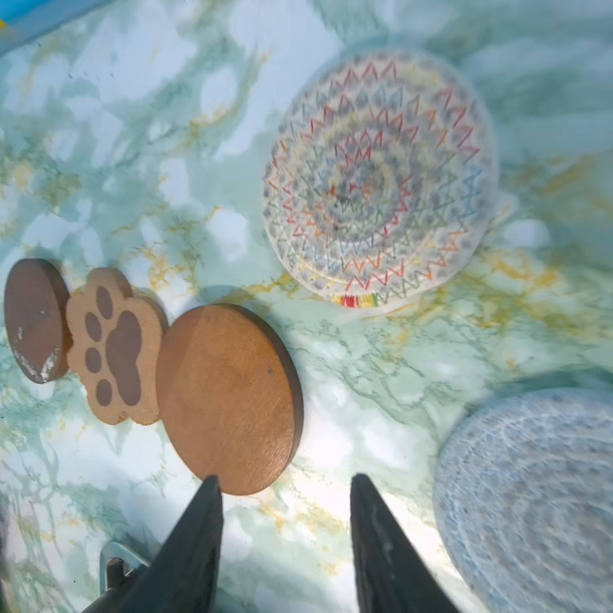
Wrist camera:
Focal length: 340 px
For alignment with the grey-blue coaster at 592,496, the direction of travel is right.
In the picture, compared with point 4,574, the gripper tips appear higher.
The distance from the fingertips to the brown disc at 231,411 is 10.8 cm.
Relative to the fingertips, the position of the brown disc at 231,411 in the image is higher.
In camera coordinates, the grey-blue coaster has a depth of 12.3 cm.
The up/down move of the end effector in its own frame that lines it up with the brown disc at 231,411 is 5.6 cm down.
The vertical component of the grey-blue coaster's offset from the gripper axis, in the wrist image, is 2.7 cm down.
